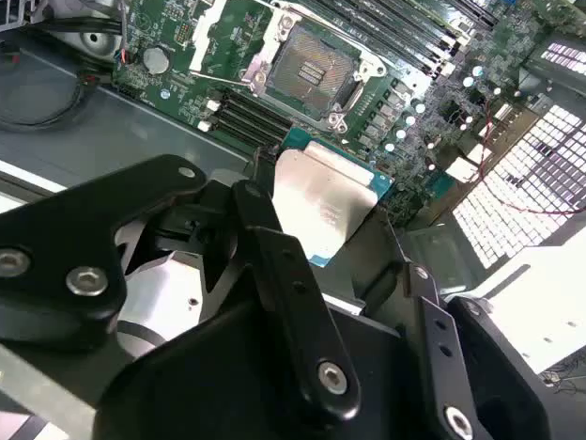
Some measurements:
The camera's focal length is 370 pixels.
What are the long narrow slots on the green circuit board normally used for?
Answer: They normally hold memory modules for the computer.
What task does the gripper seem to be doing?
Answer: It seems to be handling a flat metal-topped part, probably a processor, near a socket on a circuit board.
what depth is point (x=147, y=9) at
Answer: 10.9 inches.
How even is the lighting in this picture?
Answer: It is uneven, with some pale areas washed out to white while the gripper is very dark.
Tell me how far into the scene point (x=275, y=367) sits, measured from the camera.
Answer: 2.7 inches.
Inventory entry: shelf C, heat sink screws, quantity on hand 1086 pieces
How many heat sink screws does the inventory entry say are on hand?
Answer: 1086 pieces
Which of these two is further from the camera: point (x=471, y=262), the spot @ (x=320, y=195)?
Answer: Point (x=471, y=262).
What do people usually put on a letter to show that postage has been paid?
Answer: A stamp
